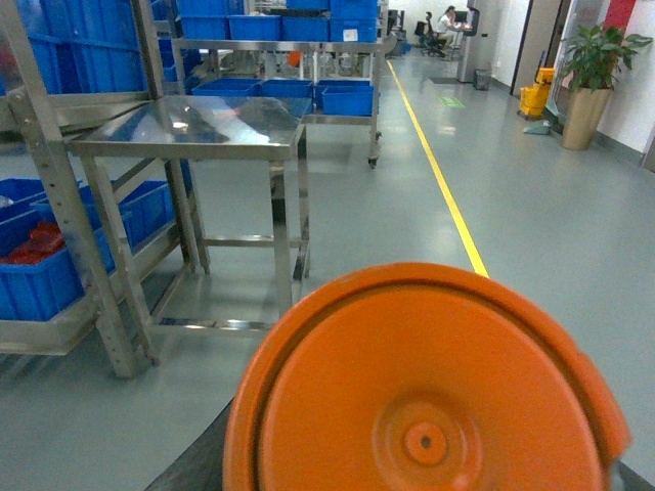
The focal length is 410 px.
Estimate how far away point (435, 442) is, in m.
0.08
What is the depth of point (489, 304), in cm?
7.6
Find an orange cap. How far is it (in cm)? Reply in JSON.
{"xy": [430, 389], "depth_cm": 8.0}
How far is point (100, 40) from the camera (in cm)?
125.8
